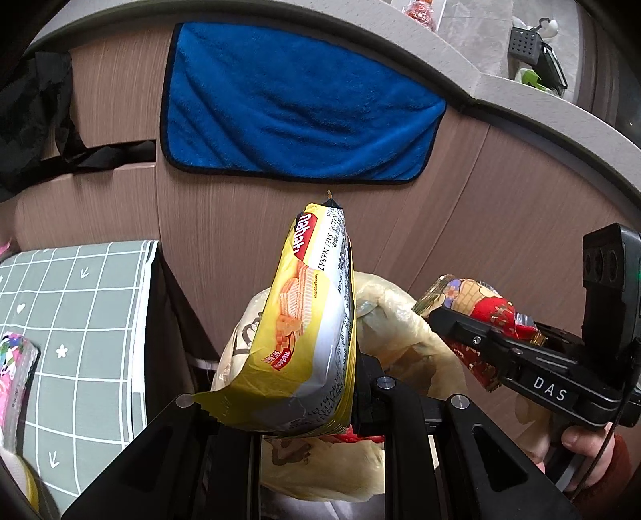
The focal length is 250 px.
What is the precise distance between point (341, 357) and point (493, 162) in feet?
1.213

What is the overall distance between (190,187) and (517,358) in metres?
0.317

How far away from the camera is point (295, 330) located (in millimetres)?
60

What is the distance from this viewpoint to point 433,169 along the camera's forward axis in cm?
35.5

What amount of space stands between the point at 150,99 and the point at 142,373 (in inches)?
9.88

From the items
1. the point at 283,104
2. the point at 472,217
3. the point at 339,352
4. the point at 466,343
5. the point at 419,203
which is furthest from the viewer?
the point at 419,203

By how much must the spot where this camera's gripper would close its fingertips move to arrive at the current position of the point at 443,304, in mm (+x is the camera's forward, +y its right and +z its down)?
(23, 84, -11)

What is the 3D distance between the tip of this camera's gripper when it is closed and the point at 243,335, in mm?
84

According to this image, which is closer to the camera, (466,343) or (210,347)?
(466,343)

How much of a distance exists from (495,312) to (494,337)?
2.3 cm

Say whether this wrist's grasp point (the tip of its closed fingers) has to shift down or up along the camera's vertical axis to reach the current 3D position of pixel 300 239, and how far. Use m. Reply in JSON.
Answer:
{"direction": "up", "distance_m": 0.046}

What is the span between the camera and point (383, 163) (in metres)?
0.302

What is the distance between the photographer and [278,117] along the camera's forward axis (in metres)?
0.220

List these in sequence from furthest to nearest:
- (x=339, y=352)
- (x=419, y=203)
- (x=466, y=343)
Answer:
(x=419, y=203), (x=466, y=343), (x=339, y=352)

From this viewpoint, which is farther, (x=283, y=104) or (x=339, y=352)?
(x=283, y=104)

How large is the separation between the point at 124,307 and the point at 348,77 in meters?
0.328

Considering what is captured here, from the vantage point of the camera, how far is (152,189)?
8.54 inches

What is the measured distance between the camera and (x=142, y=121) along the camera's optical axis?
165 mm

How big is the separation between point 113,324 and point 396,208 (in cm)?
41.1

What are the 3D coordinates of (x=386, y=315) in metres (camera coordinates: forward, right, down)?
(0.286, 0.078, 0.055)

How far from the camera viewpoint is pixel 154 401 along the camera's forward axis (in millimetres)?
135

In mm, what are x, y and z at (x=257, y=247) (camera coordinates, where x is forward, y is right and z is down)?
(329, -87, -31)

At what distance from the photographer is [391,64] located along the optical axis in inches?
8.41

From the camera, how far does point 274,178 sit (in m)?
0.268

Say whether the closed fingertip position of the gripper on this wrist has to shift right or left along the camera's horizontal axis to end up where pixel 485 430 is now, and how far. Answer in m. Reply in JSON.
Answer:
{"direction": "right", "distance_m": 0.049}

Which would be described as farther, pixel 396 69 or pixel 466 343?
pixel 396 69

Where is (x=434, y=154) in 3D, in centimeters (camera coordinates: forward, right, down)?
(33.5, 18.1, -18.7)
